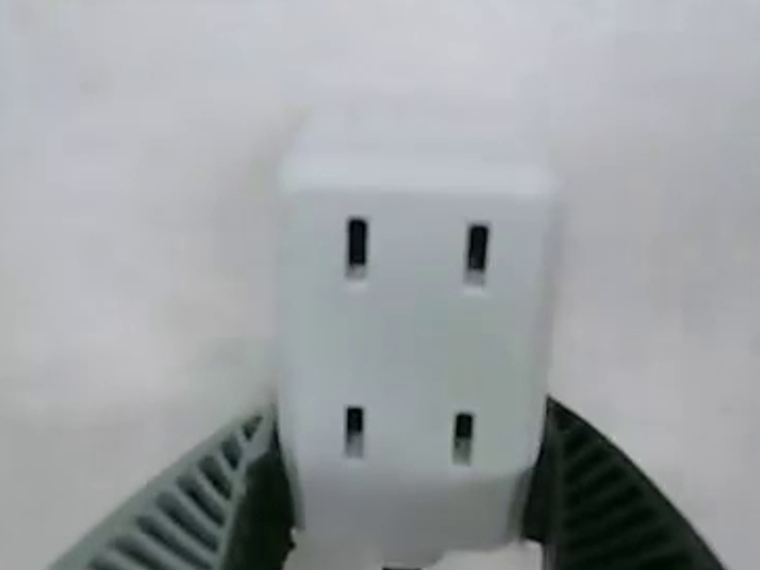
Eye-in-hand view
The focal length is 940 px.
Input: What's the distance to the white outlet socket block near (419, 214) from the camera position in millimeters? No need to be exact.
Output: Depth: 96 mm.
Input: How wide is the white outlet socket block near (419, 214) from the gripper's point of view in millimeters? No need to be exact.
Output: About 29 mm across.
Input: Give me a length estimate for the white outlet socket block near (419, 214). [millimeters] No need to be exact.
Output: Estimated 54 mm.
